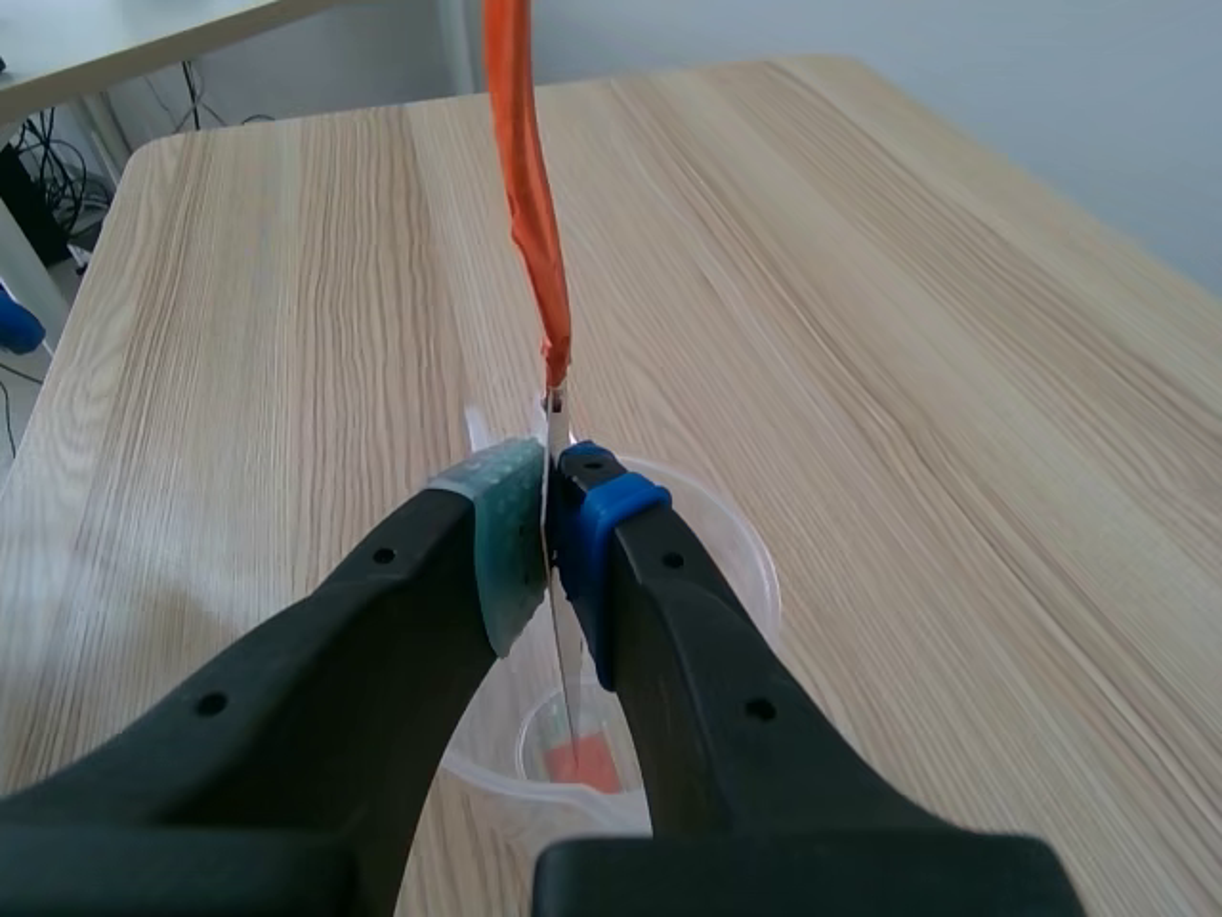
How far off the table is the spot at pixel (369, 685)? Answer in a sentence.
It's 16.6 centimeters up.
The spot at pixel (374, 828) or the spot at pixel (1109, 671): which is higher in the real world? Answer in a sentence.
The spot at pixel (374, 828) is higher.
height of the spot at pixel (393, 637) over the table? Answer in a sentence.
It's 16.6 centimeters up.
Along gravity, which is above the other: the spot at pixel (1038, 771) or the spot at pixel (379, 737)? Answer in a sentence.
It's the spot at pixel (379, 737).
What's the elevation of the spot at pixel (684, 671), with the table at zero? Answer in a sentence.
Its height is 17.4 centimeters.
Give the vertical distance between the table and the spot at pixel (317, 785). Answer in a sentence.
Its height is 16.8 centimeters.
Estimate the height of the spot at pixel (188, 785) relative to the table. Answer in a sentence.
It's 18.3 centimeters up.
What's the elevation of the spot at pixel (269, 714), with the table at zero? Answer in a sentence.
It's 17.9 centimeters up.
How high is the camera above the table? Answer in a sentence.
It's 23.9 centimeters up.
